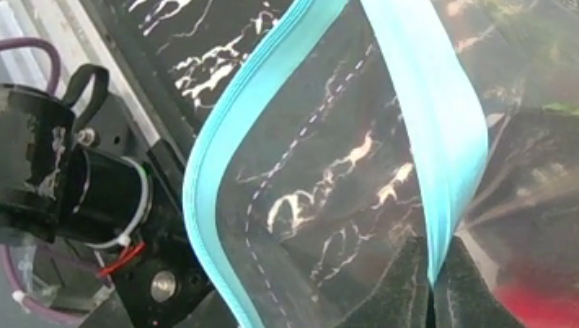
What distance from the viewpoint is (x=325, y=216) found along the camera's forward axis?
0.43m

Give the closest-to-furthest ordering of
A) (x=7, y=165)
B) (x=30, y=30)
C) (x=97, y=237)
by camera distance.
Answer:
(x=7, y=165) < (x=97, y=237) < (x=30, y=30)

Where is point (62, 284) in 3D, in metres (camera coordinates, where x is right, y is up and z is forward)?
(-0.159, -0.087, 0.557)

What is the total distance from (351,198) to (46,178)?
171 millimetres

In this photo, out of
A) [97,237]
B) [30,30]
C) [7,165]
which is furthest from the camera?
[30,30]

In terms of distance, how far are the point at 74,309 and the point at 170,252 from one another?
0.09 meters

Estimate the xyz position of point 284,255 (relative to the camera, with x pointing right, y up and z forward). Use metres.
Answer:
(-0.001, -0.055, 0.438)

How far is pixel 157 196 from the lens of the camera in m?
0.51

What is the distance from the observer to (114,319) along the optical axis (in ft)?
1.69

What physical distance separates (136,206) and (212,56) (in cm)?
12.2

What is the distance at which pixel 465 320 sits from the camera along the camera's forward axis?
0.311 feet

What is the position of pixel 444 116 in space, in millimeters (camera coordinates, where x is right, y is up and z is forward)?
(26, 8, 116)

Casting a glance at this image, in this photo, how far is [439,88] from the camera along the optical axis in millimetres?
118

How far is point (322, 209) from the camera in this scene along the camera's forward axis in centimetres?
43.1

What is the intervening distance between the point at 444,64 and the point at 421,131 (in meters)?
0.01

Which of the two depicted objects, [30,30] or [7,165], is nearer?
[7,165]

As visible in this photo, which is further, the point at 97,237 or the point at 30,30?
the point at 30,30

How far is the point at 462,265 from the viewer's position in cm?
12.0

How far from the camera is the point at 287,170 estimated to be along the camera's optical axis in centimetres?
44.5

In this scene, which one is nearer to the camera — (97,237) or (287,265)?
(287,265)

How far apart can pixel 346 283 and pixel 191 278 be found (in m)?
0.12

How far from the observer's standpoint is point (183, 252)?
0.49 metres

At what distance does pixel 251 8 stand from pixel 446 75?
42.5cm
